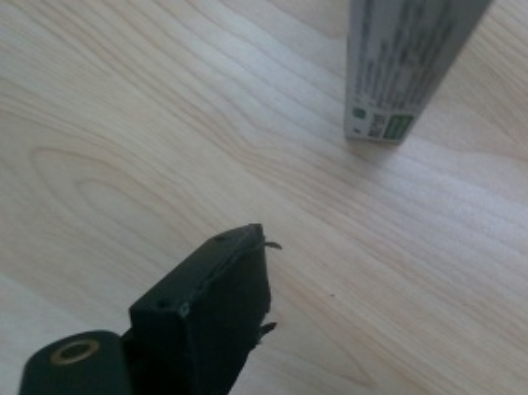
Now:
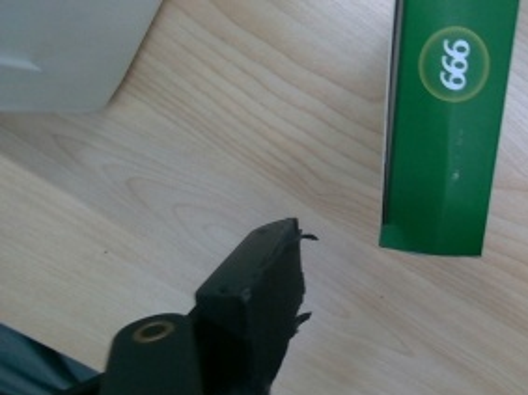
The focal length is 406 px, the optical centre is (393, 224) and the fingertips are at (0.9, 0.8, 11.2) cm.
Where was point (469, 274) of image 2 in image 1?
[450, 265]
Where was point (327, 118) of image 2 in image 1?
[271, 50]
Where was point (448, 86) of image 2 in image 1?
out of view
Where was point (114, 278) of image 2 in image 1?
out of view
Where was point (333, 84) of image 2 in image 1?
[282, 12]
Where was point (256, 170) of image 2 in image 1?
[167, 108]
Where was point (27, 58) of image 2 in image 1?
out of view
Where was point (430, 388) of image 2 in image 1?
out of view
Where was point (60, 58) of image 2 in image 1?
out of view
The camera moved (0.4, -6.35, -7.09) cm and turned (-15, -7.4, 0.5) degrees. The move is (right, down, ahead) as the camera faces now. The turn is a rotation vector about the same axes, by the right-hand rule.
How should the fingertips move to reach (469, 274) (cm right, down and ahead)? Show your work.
In image 1: (450, 265)
Lens distortion: small
Without the rotation = (450, 265) rotated by (15, 7.4, -0.5) degrees = (506, 157)
Disparity in y = 157 - 274 = -117 px
Pixels from centre = 157 - 224 = -67 px
Depth = (focal length * move down - pixels from centre * move ahead) / disparity = (406 * (-6.35) - (-67) * (-7.09)) / (-117) = (-2578.1 - 475.03) / (-117) = -3053.13 / (-117) = 26.1 cm
Right of the camera = (x - centre x) * depth / focal length = (469 - 393) * 26.1 / 406 = 4.9 cm
Down from the camera = (y - centre y) * depth / focal length = (274 - 224) * 26.1 / 406 = 3.2 cm
From the fingertips = (right, down, depth) - fingertips = (4.9, 3.2, 26.1) - (0.9, 0.8, 11.2) = (4.0, 2.4, 14.9) cm
Between the fingers? no
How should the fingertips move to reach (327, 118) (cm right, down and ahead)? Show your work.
In image 1: (271, 50)
Lens distortion: small
Without the rotation = (271, 50) rotated by (15, 7.4, -0.5) degrees = (309, -85)
Disparity in y = -85 - 118 = -203 px
Pixels from centre = -85 - 224 = -309 px
Depth = (focal length * move down - pixels from centre * move ahead) / disparity = (406 * (-6.35) - (-309) * (-7.09)) / (-203) = (-2578.1 - 2190.81) / (-203) = -4768.91 / (-203) = 23.5 cm
Right of the camera = (x - centre x) * depth / focal length = (327 - 393) * 23.5 / 406 = -3.8 cm
Down from the camera = (y - centre y) * depth / focal length = (118 - 224) * 23.5 / 406 = -6.1 cm
From the fingertips = (right, down, depth) - fingertips = (-3.8, -6.1, 23.5) - (0.9, 0.8, 11.2) = (-4.7, -6.9, 12.3) cm
Between the fingers? no
